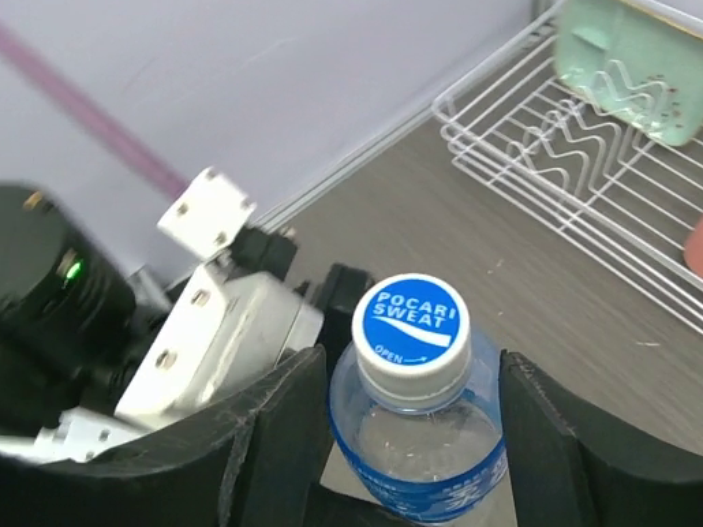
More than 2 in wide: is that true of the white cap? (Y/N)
N.
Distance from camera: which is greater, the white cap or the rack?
Probably the rack.
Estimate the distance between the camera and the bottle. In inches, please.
That's 6 in.
